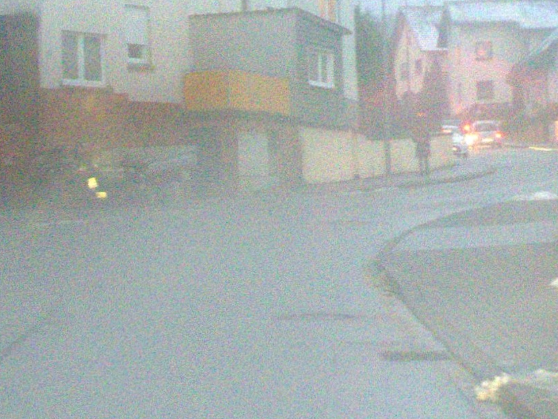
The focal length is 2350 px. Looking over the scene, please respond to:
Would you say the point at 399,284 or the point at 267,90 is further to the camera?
the point at 267,90

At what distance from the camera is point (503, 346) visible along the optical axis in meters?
16.7

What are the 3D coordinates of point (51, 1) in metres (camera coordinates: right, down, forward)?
(-4.74, -4.33, 49.36)

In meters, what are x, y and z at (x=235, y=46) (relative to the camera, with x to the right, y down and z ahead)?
(-1.11, -4.14, 60.29)

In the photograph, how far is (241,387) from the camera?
579 inches

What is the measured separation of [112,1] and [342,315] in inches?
1223

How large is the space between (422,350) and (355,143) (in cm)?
4487

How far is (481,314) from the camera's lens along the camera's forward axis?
20205 millimetres

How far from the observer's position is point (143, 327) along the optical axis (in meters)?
19.4

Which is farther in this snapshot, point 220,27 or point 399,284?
point 220,27

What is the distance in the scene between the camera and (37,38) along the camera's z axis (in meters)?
49.5

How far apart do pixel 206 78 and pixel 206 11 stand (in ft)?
5.22

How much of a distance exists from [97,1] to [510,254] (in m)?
25.1

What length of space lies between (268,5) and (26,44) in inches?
722

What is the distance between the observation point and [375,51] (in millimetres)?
74376

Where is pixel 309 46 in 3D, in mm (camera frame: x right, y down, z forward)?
(779, -4109, 59657)

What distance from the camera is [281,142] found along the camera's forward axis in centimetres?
5509

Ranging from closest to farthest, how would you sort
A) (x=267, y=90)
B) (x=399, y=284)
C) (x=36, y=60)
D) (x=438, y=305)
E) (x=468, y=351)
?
1. (x=468, y=351)
2. (x=438, y=305)
3. (x=399, y=284)
4. (x=36, y=60)
5. (x=267, y=90)

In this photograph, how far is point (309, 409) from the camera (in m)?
12.8

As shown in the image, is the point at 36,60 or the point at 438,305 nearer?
the point at 438,305

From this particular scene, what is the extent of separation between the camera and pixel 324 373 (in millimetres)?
15520

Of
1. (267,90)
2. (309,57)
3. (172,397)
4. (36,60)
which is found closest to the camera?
(172,397)

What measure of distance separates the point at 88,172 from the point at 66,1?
16.0 feet
